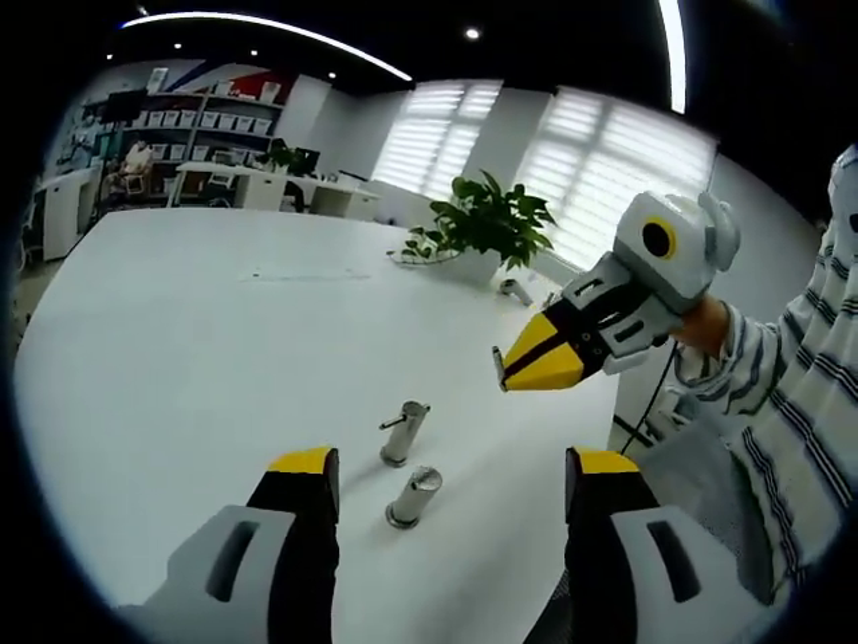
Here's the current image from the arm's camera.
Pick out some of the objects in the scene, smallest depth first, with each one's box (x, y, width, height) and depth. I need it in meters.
1. silver metal cylinder: [385, 466, 57, 63], 0.155 m
2. silver metal cylinder: [379, 401, 51, 67], 0.209 m
3. green potted plant: [400, 170, 155, 113], 0.808 m
4. white window blind: [516, 89, 199, 181], 1.980 m
5. white desk: [168, 162, 211, 59], 2.055 m
6. green potted plant: [256, 138, 46, 36], 2.352 m
7. black computer monitor: [288, 148, 32, 28], 2.734 m
8. white window blind: [373, 82, 127, 117], 3.081 m

